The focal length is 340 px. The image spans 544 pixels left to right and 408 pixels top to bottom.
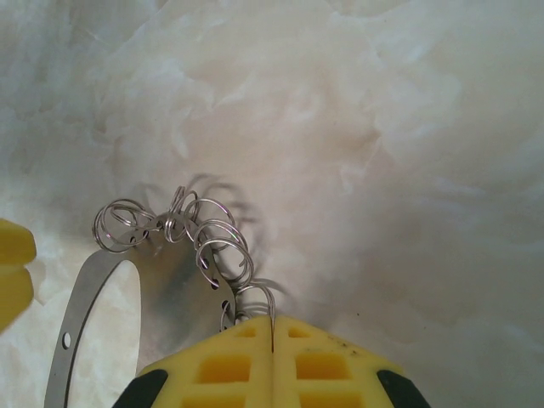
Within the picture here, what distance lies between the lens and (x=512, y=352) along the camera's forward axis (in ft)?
0.279

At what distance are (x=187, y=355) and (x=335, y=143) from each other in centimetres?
8.2

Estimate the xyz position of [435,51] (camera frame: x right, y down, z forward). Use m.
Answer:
(0.052, -0.049, 0.105)

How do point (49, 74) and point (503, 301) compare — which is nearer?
point (503, 301)

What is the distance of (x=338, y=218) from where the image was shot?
0.114 metres

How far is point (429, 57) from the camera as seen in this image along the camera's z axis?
10.5cm

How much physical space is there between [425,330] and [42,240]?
22.2cm

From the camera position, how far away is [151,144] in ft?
0.552

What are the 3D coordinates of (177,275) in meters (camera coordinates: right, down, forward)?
(-0.041, 0.029, 0.144)

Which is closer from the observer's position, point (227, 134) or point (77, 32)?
point (227, 134)

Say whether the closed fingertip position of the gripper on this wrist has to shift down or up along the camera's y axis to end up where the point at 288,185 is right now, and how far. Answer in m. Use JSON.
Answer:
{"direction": "up", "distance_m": 0.043}

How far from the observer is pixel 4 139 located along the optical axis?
0.258 meters

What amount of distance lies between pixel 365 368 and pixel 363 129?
0.252 feet

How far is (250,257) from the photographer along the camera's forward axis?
129 millimetres

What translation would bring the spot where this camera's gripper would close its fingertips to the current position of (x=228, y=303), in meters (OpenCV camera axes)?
(-0.017, 0.001, 0.034)

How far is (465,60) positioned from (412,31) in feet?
0.067

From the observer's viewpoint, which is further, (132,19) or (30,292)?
(132,19)

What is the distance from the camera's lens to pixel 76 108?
0.210m

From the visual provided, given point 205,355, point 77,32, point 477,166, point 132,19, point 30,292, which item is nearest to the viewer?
point 205,355

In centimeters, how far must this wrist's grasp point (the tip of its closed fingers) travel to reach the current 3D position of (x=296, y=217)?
4.3

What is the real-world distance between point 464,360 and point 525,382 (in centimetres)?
1.3

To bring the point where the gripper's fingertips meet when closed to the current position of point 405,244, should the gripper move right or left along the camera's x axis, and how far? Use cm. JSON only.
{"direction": "right", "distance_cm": 4.0}

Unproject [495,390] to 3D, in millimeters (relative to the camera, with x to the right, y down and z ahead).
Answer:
(58, 48, 86)

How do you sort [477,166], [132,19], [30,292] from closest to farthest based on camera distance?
[477,166] < [30,292] < [132,19]

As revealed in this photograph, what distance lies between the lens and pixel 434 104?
0.337 feet

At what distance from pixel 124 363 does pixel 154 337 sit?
25 millimetres

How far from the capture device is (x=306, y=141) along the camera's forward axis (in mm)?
124
